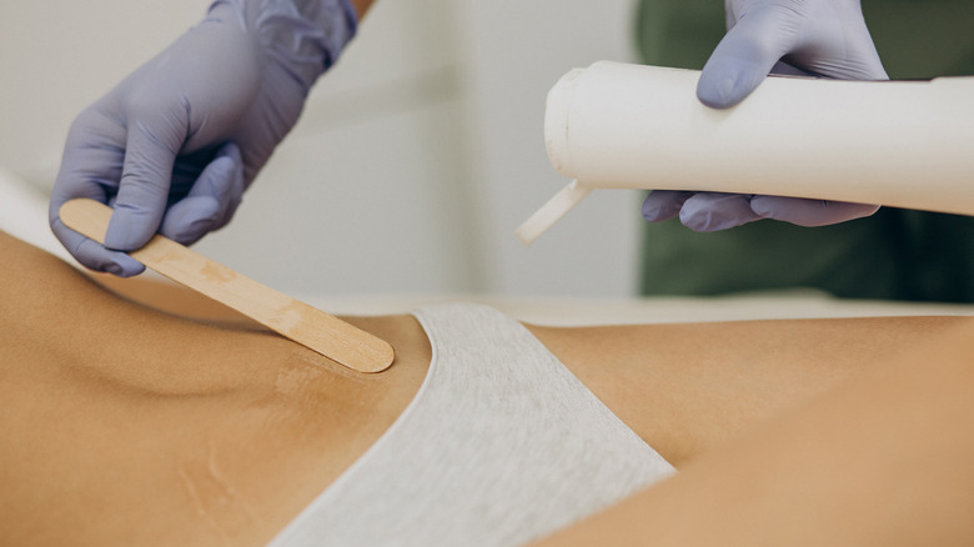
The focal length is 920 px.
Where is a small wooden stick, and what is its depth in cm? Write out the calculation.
Pixel: (244, 295)
Edges: (61, 207), (388, 365)
Apparent span = √((388 - 61)² + (365 - 207)²) = 363 px
Actual span ≈ 14.3 cm
Depth = focal length · actual span / apparent span = 920 · 14.3 / 363 = 36.2 cm
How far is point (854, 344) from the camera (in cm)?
35.2
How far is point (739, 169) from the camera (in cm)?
34.7
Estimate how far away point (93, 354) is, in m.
0.34
